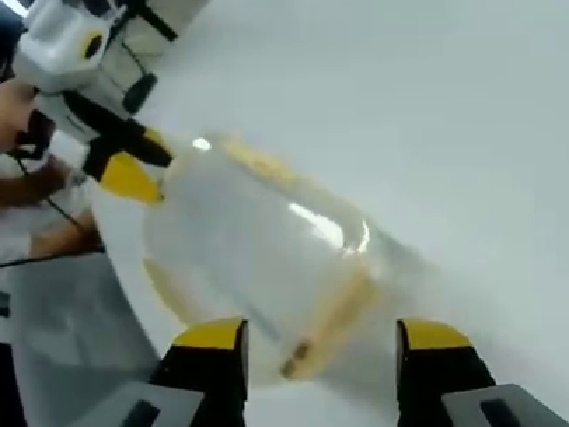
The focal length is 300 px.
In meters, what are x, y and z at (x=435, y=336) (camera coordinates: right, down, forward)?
(0.049, 0.044, 0.086)

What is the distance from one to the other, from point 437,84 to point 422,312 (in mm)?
178

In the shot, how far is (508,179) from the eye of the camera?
0.155 m

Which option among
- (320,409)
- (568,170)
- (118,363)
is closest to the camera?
(568,170)

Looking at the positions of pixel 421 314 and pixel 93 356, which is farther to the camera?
pixel 93 356

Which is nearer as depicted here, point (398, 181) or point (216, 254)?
point (398, 181)

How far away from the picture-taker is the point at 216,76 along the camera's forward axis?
0.390m

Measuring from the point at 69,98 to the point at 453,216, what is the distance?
12.64 inches

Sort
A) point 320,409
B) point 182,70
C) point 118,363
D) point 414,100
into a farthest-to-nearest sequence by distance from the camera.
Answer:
point 182,70 > point 118,363 > point 414,100 > point 320,409

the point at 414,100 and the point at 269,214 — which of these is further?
the point at 269,214

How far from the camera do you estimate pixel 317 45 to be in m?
0.296

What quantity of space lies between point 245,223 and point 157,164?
10.3 centimetres

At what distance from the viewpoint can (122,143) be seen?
0.795ft

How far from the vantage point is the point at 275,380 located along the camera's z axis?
206mm

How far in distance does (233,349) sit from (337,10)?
373mm

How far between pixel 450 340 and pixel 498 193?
126 mm

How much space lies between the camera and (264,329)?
224 millimetres

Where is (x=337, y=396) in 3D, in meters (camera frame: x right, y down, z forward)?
(0.032, 0.130, 0.177)

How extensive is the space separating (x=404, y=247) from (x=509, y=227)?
7.2cm

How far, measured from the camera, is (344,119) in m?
0.244

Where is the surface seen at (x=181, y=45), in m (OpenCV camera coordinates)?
(-0.232, -0.349, 0.536)

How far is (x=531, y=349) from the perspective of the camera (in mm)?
118

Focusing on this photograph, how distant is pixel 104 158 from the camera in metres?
0.183
